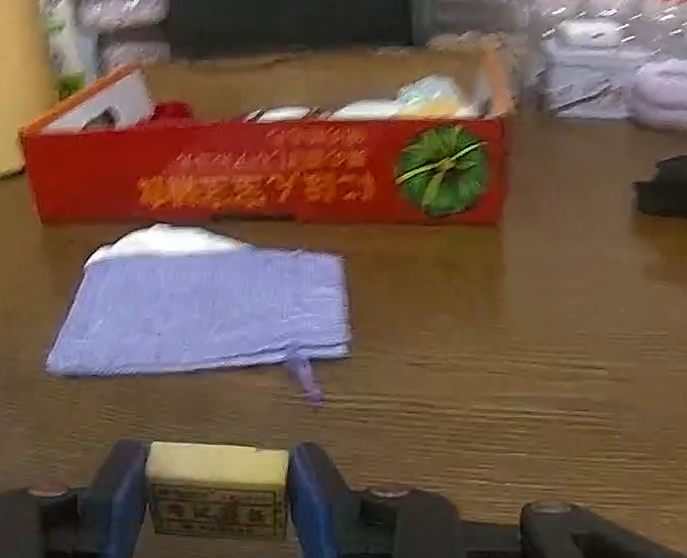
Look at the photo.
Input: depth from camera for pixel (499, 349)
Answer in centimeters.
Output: roughly 33.6 centimetres
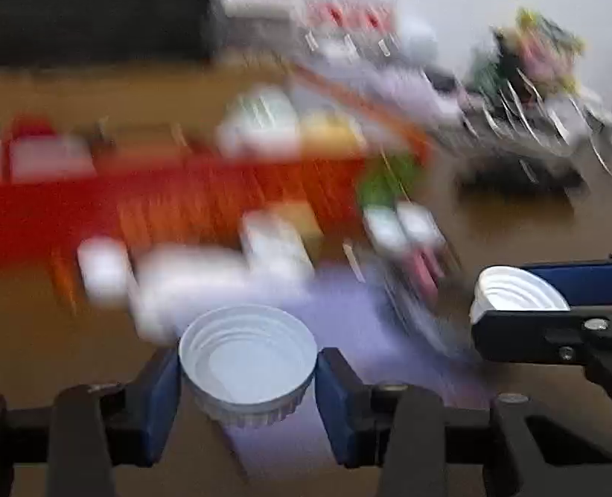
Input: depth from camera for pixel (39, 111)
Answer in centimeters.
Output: roughly 45.1 centimetres
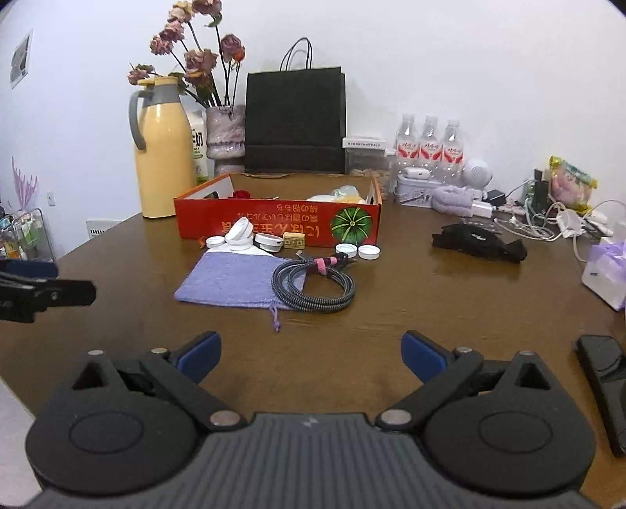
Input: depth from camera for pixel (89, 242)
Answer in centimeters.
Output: roughly 46.0 centimetres
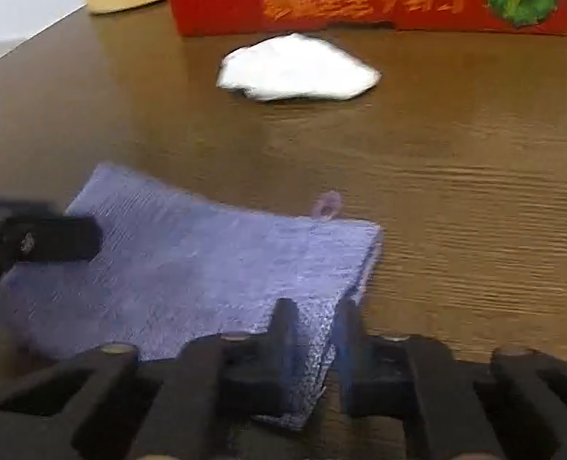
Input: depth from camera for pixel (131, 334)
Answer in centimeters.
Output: roughly 18.8 centimetres
